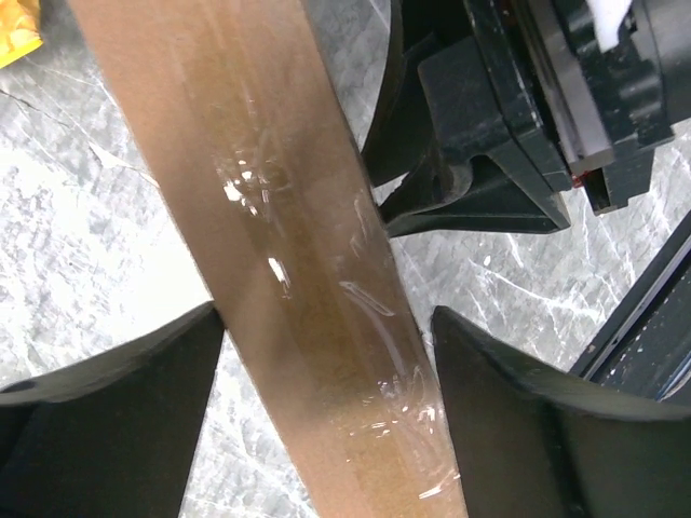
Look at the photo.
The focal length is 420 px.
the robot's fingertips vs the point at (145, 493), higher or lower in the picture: higher
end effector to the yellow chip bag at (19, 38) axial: 16 centimetres
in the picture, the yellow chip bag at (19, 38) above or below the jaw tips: above
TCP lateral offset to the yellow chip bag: left: 17 centimetres
